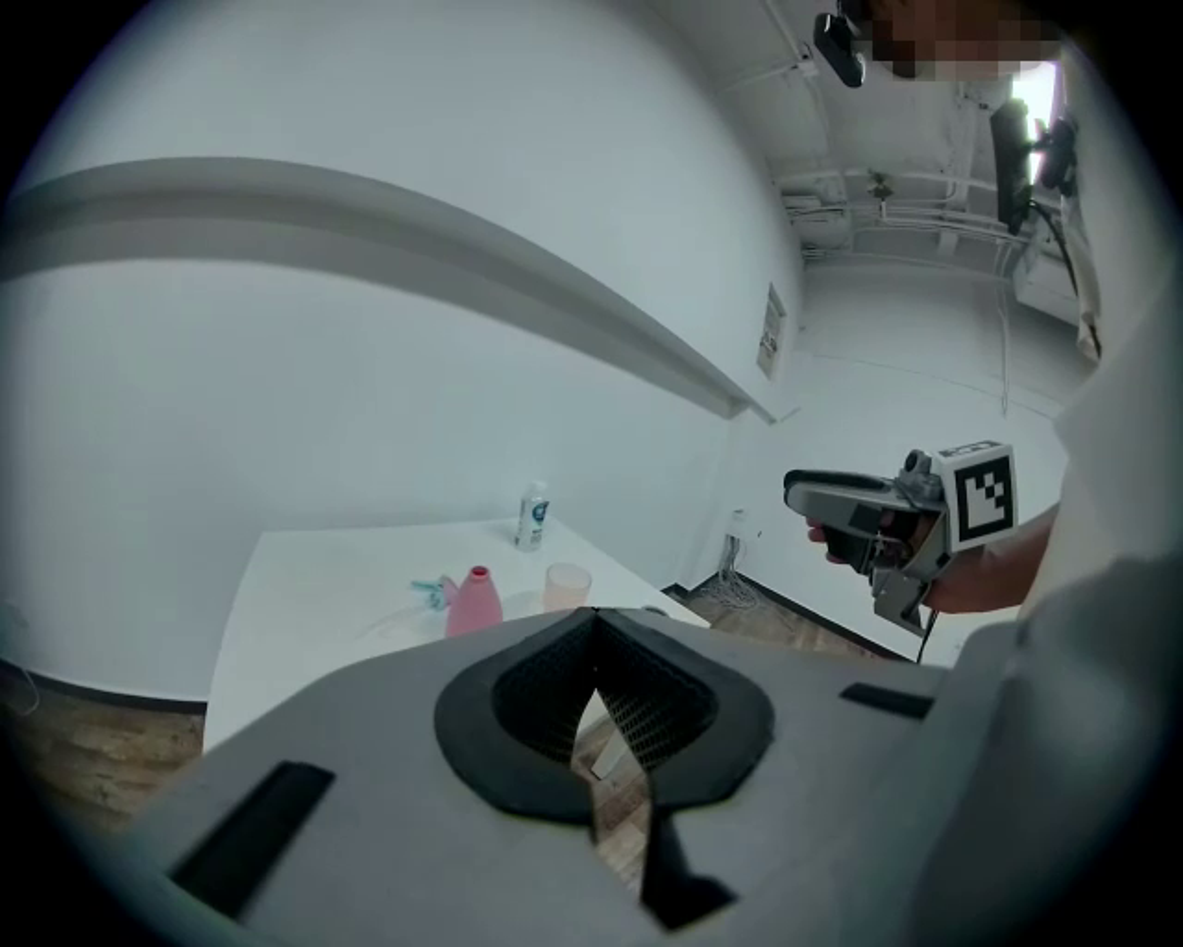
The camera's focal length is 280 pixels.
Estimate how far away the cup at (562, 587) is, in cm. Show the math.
Physical span ≈ 7.7 cm
Edges: (544, 587), (590, 587)
Span in pixels = 590 - 544 = 46 px
Distance = focal length × physical span / span in pixels = 280 × 7.7 / 46 = 46.9 cm
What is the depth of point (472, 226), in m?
0.464
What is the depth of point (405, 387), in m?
0.584
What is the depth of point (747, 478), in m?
2.253
